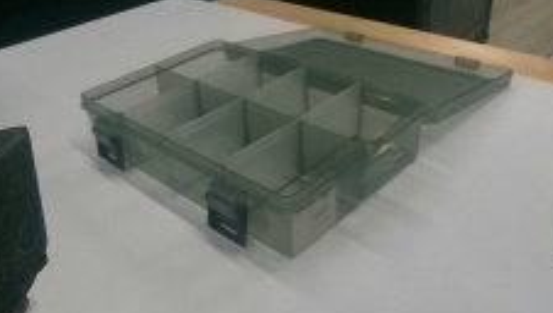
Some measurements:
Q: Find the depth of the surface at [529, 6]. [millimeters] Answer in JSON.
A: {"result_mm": 2719}
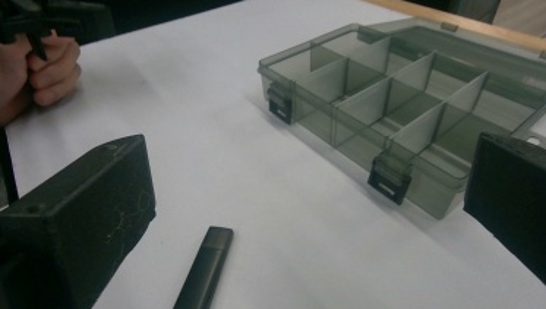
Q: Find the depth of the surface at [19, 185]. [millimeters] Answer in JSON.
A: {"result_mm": 255}
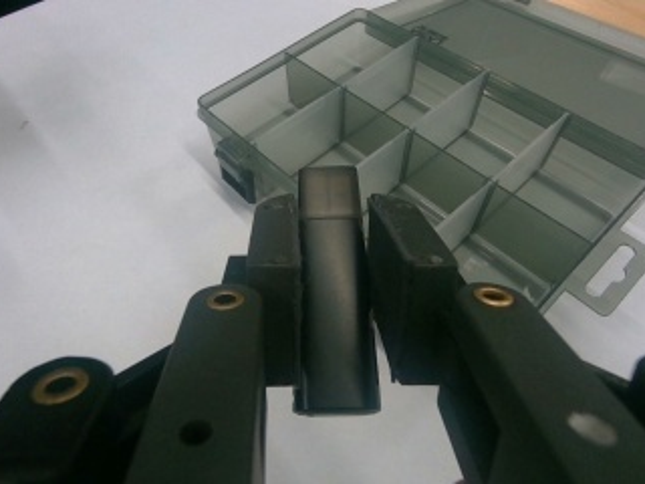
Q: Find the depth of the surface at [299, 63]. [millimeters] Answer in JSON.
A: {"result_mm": 254}
